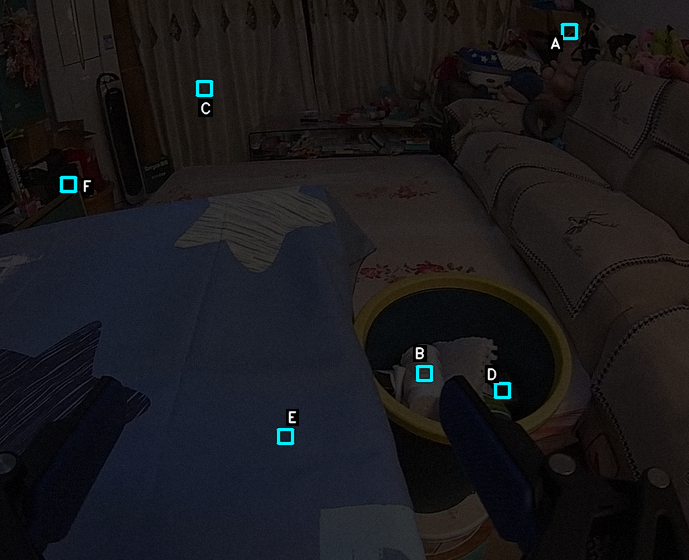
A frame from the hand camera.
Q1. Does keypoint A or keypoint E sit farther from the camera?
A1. Keypoint A

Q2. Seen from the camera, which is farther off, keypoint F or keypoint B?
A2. Keypoint F

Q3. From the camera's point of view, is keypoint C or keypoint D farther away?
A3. Keypoint C

